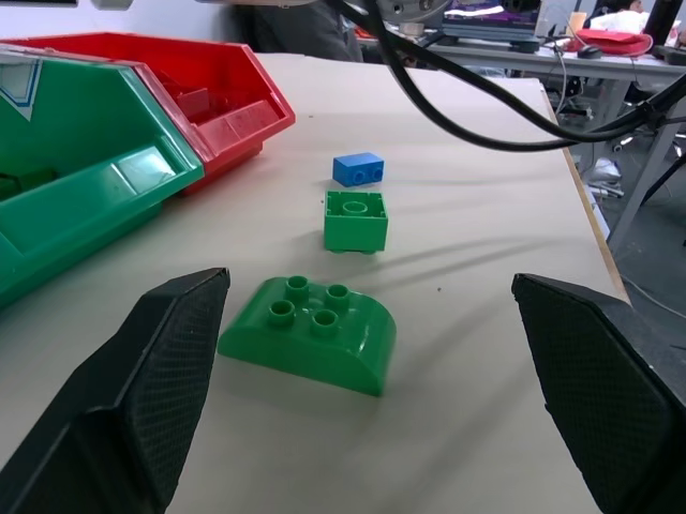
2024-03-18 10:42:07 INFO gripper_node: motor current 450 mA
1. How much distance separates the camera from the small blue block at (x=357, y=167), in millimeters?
around 286 millimetres
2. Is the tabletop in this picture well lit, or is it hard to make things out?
The tabletop is well lit and the things on it are easy to make out.
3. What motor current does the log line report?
The log line reports a motor current of 450 mA.
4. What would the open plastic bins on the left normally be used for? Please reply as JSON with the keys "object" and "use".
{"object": "open plastic bins", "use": "storing and sorting small parts"}
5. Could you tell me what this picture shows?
A black two-fingered gripper is held over a pale table with a few toy building bricks on it, next to a red bin and a green bin.
